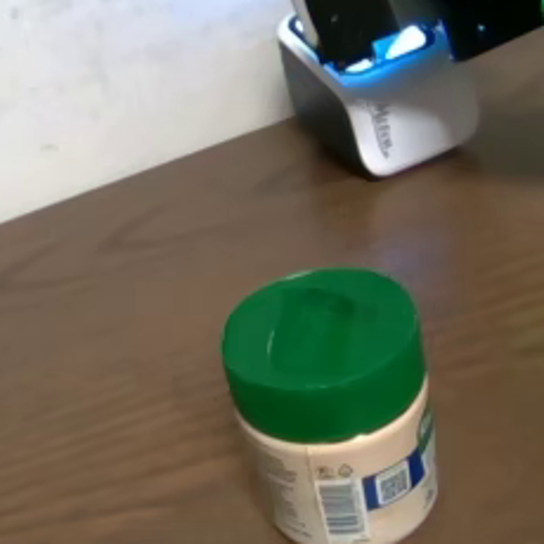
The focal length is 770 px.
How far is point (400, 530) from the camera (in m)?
0.27
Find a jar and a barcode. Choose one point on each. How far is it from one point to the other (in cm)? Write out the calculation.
Jar: at (327, 374), depth ≈ 23.7 cm
Barcode: at (339, 493), depth ≈ 25.6 cm
Offset across the image ≈ 4.1 cm
Depth offset = 25.6 − 23.7 = 1.9 cm
Distance = √(offset across the image² + depth offset²) = √(4.1² + 1.9²) = 4.5 cm
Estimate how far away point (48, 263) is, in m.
0.53
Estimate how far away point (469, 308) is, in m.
0.37
